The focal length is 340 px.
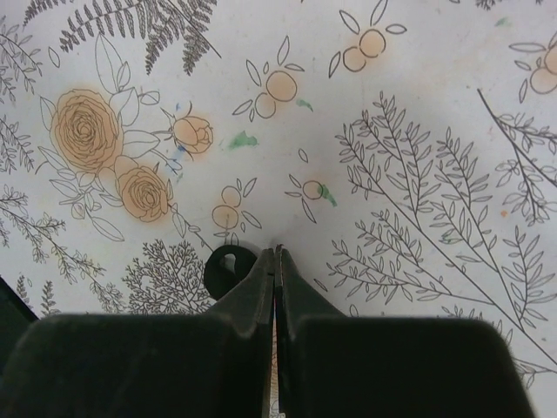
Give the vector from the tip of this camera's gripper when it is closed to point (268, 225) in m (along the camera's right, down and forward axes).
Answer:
(-0.003, -0.014, 0.002)

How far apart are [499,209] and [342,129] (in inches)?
2.59

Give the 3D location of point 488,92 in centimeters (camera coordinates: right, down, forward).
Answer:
(7.3, -4.2, 11.8)

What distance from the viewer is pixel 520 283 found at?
0.427 feet

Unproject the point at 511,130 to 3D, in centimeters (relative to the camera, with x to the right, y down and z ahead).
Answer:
(8.2, -2.9, 11.9)

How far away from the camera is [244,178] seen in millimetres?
148

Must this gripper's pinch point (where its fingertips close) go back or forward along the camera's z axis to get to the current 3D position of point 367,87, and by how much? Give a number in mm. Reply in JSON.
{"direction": "back", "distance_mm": 22}

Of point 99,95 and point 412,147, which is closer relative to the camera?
point 412,147

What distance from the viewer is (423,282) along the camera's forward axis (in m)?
0.140

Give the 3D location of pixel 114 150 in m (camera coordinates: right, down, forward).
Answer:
(-0.078, -0.030, 0.161)

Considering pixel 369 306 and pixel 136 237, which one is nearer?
pixel 369 306

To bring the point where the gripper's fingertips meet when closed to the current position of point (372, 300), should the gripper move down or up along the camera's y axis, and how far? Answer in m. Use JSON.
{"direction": "down", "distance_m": 0.018}

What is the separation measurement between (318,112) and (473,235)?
0.076 metres

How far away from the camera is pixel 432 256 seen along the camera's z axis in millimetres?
136

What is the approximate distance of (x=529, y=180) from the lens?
12.1 centimetres

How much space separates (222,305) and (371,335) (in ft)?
0.195

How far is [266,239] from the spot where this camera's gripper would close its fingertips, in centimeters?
0.9

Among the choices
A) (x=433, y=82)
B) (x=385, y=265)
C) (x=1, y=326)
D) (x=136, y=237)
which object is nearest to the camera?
(x=433, y=82)

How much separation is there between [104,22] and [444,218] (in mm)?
165

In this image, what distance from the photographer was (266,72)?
5.32 inches

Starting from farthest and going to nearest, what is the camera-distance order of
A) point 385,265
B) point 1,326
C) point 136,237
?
point 1,326 → point 136,237 → point 385,265

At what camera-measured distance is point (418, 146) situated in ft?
0.419

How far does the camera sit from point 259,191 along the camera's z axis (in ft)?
0.485

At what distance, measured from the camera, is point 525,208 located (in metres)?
0.124

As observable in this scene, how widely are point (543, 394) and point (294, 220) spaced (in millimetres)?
124

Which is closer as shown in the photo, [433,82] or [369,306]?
[433,82]

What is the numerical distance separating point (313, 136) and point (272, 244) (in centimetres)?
5.0
